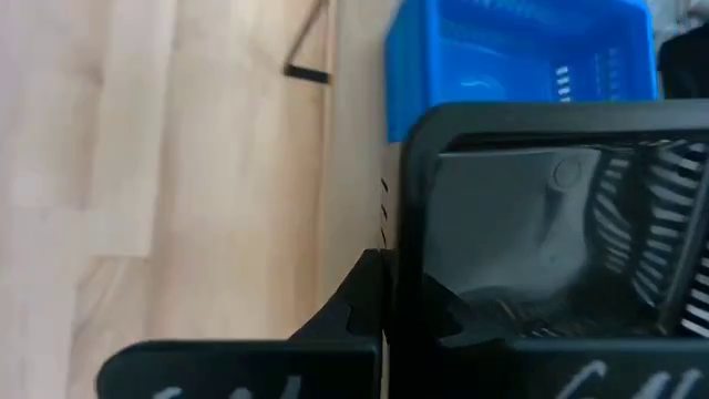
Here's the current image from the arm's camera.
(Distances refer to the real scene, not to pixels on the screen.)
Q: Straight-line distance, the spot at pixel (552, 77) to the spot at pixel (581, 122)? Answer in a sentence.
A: That's roughly 8.0 in.
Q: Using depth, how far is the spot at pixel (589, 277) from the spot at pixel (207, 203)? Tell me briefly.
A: Best guess: 10.8 in.
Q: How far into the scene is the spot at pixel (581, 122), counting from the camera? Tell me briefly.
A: Maybe 3.2 in.
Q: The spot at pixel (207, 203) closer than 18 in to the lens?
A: Yes
